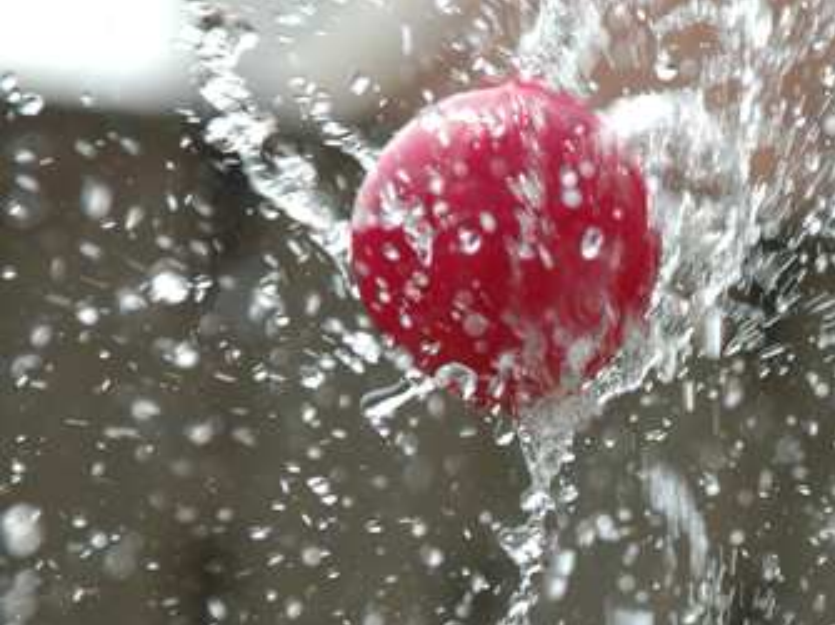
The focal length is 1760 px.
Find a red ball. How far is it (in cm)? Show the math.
Position in the image: (506, 243)
Edges: (493, 83), (516, 408)
Span in the image = sqrt((516 - 493)^2 + (408 - 83)^2) = 326 px
True span ≈ 5.0 cm
Depth = focal length * true span / span in the image = 1760 * 5.0 / 326 = 27.0 cm
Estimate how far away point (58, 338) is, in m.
0.33
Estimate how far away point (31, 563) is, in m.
0.33
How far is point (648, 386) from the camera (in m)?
0.38
